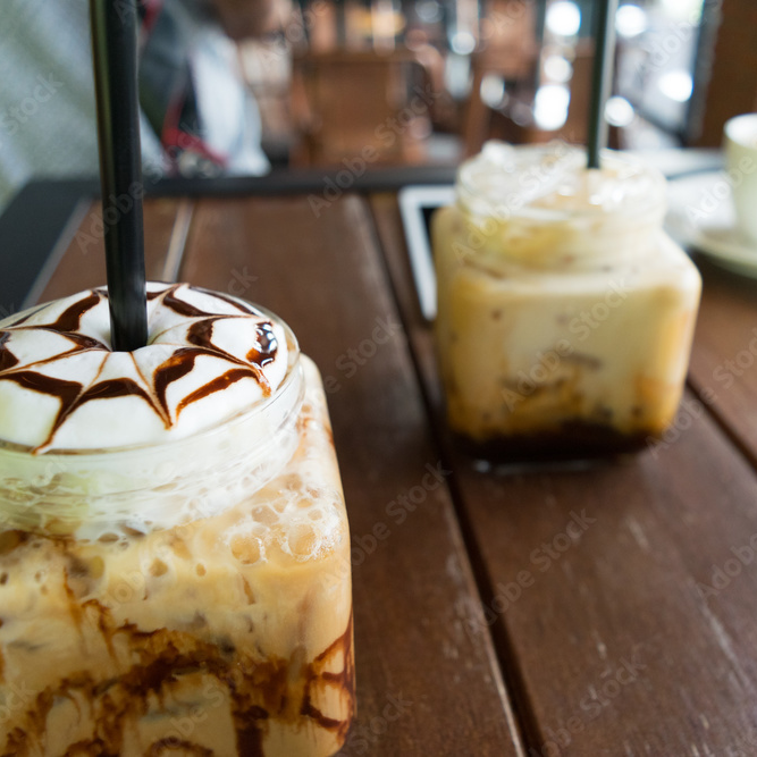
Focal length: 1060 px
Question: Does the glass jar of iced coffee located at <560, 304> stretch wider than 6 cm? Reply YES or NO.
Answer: YES.

